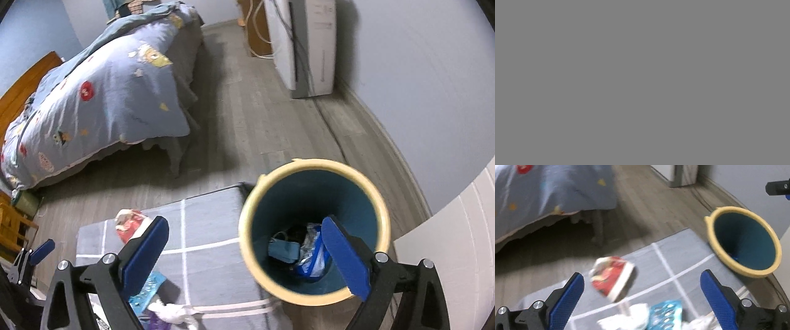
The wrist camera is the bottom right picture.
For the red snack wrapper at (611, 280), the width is 8.2 centimetres.
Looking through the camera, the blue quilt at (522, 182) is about 41.1 centimetres away.
